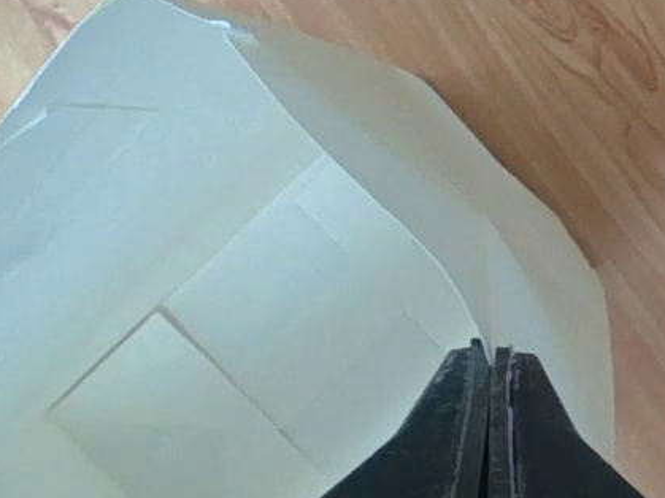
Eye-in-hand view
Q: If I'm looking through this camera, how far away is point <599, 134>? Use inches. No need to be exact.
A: Point <599, 134> appears at a camera distance of 16 in.
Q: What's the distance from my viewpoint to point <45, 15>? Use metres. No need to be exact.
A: Seen from the camera, point <45, 15> lies at a depth of 0.42 m.
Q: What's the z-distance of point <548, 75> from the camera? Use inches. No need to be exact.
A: Point <548, 75> lies at roughly 16 in from the camera.
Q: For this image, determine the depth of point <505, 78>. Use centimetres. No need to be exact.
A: Point <505, 78> sits 40 cm from the camera.
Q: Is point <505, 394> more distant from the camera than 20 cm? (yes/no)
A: No.
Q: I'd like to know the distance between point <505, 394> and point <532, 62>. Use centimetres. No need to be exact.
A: A string stretched from point <505, 394> to point <532, 62> would measure 29 cm.
